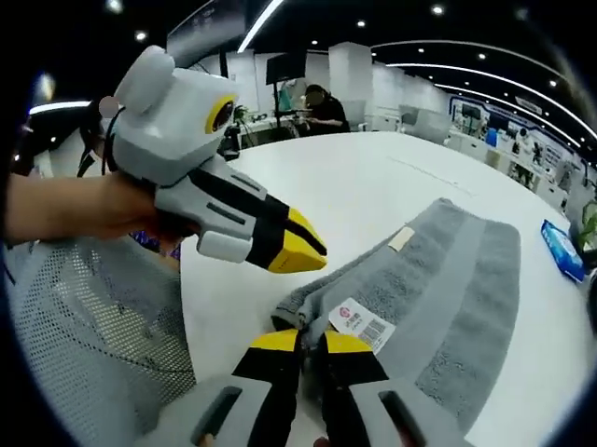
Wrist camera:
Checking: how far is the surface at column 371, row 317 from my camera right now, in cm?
14.0cm
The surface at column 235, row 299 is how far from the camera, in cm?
18.1cm
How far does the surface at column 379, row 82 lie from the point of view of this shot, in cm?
360.1cm
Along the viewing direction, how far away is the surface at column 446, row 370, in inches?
3.6in
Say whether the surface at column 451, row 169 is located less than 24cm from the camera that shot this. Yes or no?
no
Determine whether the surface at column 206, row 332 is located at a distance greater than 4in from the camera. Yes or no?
yes
